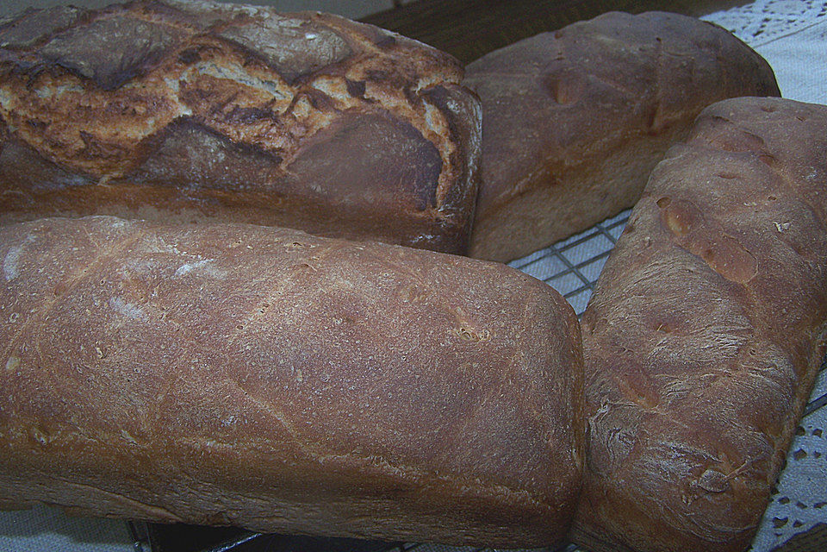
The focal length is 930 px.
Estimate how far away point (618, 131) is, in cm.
55.0
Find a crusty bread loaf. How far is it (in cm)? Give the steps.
Location: (593, 118)
Opposite edges: (477, 203), (723, 30)
Size in pixels = sqrt((723 - 477)**2 + (203 - 30)**2) = 301 px
Physical size ~ 18.0 cm
Depth = focal length * physical size / size in pixels = 930 * 18.0 / 301 = 55.6 cm
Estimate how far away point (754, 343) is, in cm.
42.0
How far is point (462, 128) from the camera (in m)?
0.486
